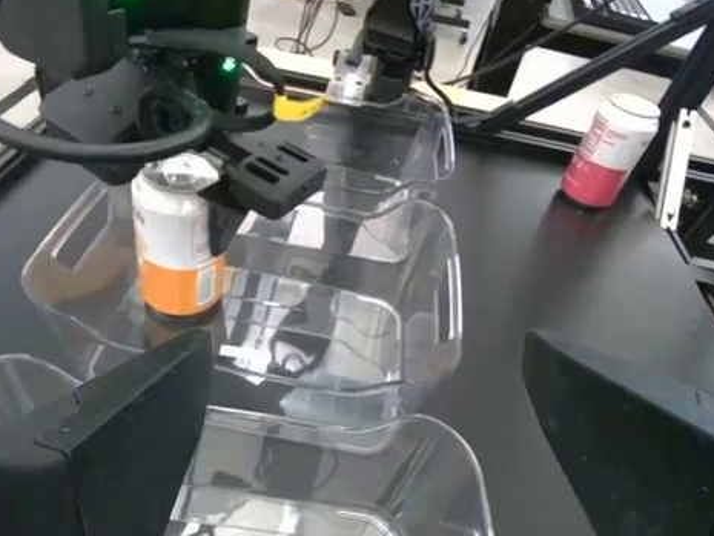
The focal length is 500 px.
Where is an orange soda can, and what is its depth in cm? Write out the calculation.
Position in the image: (178, 246)
Opposite edges: (136, 239), (209, 234)
Size in the image = √((209 − 136)² + (239 − 234)²) = 73 px
True size ≈ 5.1 cm
Distance from the camera = focal length × true size ÷ size in the image = 500 × 5.1 ÷ 73 = 34.9 cm
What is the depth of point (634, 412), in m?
0.074
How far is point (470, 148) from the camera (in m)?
0.699
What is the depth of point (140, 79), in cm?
25.1
